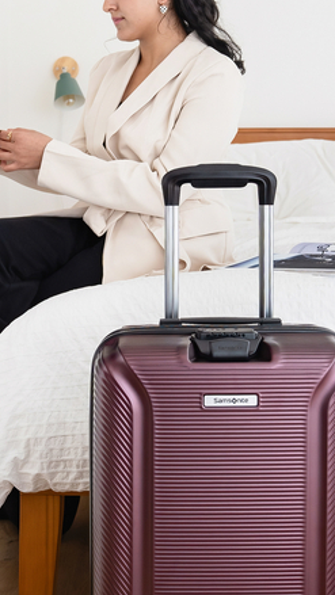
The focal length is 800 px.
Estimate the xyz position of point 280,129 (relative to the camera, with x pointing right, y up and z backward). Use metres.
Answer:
(0.43, 0.65, -3.14)

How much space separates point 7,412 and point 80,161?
55cm

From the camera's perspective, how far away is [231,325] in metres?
0.99

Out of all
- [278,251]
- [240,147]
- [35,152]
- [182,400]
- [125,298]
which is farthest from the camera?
[240,147]

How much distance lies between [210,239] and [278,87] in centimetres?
177

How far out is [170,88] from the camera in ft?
5.61

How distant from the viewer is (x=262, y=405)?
920 millimetres

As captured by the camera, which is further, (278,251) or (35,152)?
(278,251)

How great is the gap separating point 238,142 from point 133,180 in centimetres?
162

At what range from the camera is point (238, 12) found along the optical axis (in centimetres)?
321

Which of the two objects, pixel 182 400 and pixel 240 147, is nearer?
pixel 182 400

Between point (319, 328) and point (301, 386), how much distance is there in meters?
0.10

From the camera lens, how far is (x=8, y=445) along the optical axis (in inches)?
48.7

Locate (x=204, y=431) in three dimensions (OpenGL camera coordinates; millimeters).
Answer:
(42, -153, -918)

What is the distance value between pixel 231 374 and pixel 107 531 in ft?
0.78

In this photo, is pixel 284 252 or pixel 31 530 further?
pixel 284 252

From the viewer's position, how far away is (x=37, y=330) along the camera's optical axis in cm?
125

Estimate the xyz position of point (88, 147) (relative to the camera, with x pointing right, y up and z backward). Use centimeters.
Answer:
(-19, 35, -189)

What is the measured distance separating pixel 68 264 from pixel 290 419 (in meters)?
0.89

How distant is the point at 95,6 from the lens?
3.19 m

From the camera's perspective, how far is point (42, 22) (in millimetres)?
3204

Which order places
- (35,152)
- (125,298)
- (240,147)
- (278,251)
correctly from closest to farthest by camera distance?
(125,298), (35,152), (278,251), (240,147)

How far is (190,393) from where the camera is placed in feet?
3.00
